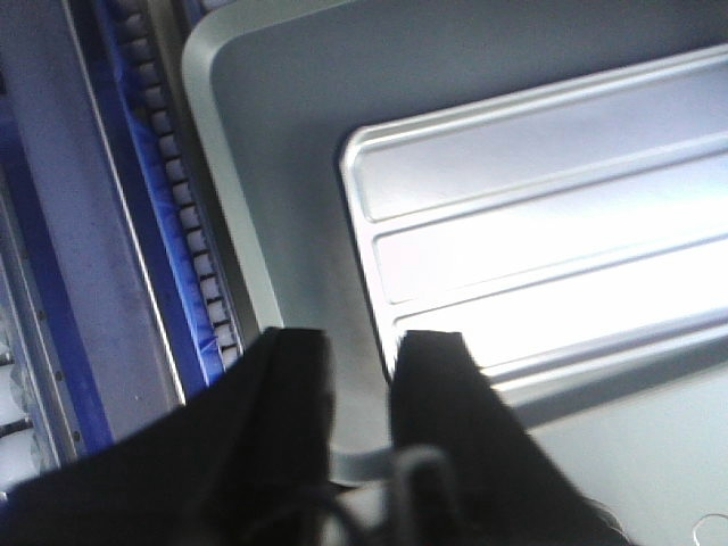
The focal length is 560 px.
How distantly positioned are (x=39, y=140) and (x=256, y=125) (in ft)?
0.317

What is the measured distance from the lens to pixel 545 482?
66 millimetres

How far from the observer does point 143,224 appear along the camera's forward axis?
25.6 cm

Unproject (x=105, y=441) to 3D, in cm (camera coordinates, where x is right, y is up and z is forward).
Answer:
(-11.1, -8.8, 25.8)

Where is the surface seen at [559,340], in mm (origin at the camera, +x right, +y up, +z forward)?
(104, -46, 281)

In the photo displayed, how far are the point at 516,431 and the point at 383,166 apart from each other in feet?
0.698

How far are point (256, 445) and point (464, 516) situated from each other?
0.098 ft

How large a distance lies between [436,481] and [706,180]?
296mm

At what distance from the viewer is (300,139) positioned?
28.0 cm

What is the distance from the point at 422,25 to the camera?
0.940ft

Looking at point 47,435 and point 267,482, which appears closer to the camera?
point 267,482

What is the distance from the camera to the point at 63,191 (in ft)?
0.832

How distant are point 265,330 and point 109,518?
5.9 cm

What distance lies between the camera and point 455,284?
28.0 cm

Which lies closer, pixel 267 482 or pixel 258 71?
pixel 267 482

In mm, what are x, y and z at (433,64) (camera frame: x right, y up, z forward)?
(43, 94, 287)

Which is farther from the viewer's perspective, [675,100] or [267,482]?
[675,100]

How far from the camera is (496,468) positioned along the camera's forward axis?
0.227 ft

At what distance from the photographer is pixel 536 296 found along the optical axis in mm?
283

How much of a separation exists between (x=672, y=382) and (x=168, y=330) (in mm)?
250

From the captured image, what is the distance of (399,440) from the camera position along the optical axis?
88 mm
